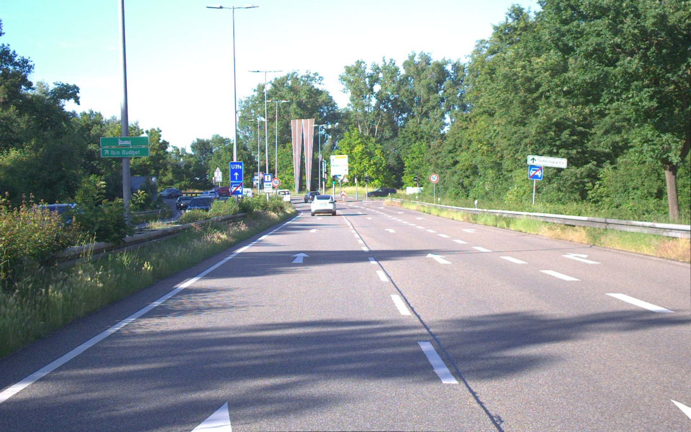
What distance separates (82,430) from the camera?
8.08 meters

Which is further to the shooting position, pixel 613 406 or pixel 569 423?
pixel 613 406

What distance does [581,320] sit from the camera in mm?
15105

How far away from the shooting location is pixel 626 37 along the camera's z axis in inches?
1180

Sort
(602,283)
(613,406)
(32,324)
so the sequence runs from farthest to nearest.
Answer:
(602,283) → (32,324) → (613,406)

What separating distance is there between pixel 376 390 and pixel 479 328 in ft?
15.8

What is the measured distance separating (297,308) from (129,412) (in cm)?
813

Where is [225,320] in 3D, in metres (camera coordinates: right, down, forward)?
(-1.43, 1.31, 14.90)

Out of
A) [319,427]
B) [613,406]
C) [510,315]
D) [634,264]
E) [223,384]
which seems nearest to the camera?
[319,427]

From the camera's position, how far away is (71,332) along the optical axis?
13.6 m

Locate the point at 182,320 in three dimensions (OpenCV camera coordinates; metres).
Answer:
(-1.94, 1.31, 14.89)

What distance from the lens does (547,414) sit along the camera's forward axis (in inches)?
341

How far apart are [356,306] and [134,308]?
3.00 m

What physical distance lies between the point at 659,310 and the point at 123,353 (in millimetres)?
7801

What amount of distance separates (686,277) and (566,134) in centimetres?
4126

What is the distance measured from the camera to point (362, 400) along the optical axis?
913 centimetres

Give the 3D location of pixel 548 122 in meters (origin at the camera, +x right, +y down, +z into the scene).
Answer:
(10.62, -4.58, 63.73)

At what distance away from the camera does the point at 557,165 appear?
53413 millimetres

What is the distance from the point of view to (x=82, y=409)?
872cm

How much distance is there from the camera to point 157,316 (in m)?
15.3

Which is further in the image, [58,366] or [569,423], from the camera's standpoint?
[58,366]

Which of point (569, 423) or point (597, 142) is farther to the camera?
point (597, 142)

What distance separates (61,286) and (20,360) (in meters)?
3.81
